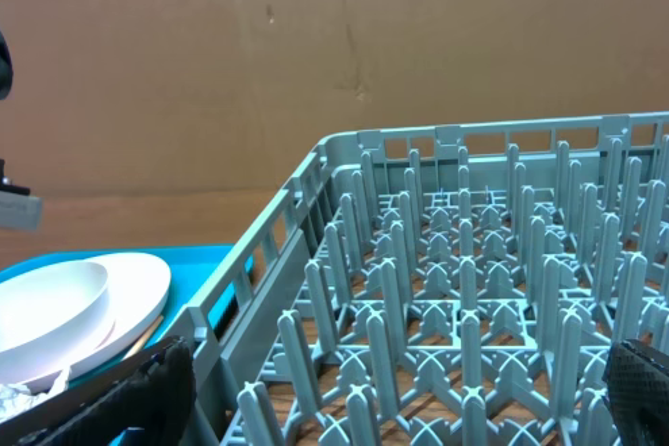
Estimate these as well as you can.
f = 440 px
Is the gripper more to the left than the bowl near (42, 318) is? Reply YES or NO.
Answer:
NO
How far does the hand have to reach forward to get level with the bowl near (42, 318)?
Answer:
23.9 cm
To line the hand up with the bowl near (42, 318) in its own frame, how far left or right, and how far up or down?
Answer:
left 32.6 cm, then down 18.9 cm
